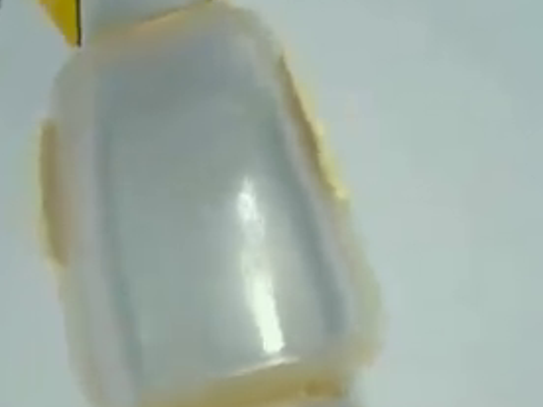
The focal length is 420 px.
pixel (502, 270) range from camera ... 211 mm
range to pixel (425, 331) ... 199 mm
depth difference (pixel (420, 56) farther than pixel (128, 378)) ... 86 mm
